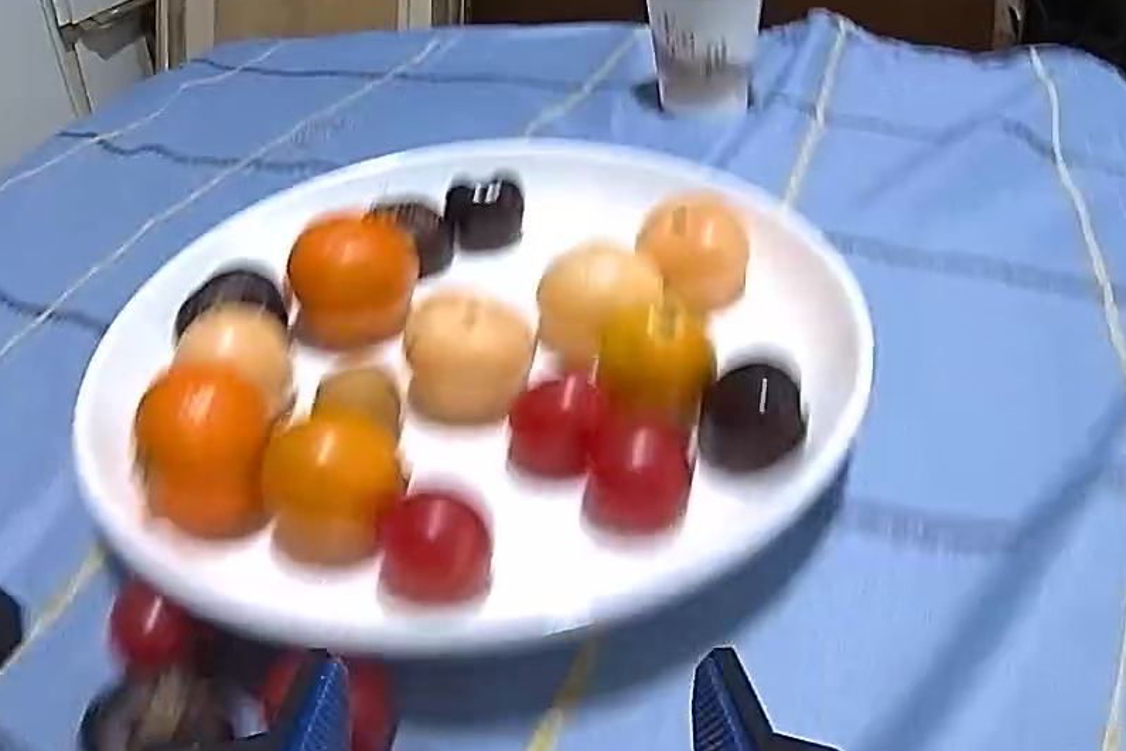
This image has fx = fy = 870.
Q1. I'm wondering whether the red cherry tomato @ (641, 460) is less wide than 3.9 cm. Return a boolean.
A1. true

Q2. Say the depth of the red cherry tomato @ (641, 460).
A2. 22.2 cm

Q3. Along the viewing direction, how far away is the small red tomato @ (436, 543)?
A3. 20.7 cm

